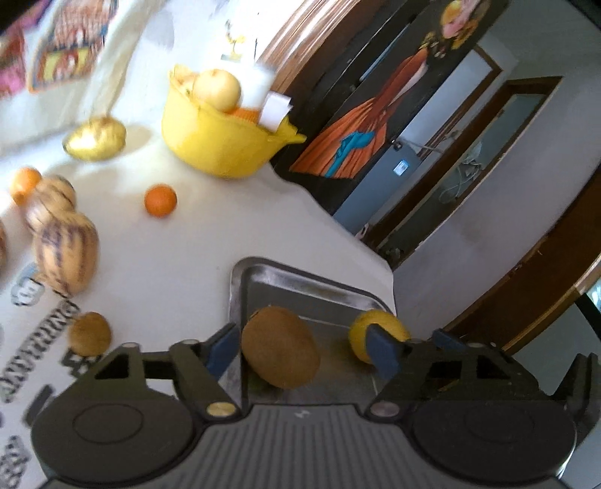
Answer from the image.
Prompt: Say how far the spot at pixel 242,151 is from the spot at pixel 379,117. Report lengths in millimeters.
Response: Approx. 814 millimeters

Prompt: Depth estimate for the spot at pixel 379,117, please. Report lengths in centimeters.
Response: Approx. 92.0 centimeters

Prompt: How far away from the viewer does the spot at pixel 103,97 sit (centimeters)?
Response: Approx. 21.5 centimeters

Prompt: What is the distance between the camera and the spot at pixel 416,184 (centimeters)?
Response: Approx. 215.2 centimeters

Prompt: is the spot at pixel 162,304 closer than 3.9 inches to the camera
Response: No

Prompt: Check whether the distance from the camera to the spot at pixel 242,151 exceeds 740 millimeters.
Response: No

